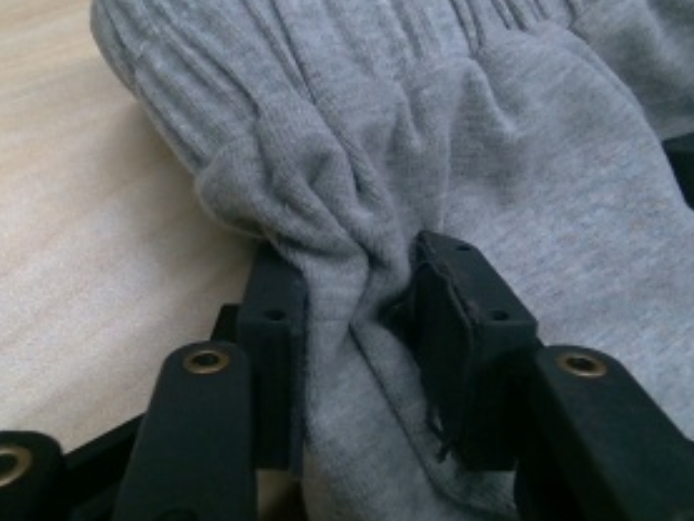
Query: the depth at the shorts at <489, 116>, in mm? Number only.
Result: 109
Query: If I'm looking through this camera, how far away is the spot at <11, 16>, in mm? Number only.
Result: 126
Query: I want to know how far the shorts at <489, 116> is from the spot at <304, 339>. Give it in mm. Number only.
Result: 61
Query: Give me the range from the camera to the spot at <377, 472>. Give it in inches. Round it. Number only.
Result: 3
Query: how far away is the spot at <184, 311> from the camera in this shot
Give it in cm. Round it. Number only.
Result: 11
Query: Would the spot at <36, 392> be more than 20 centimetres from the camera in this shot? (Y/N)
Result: N
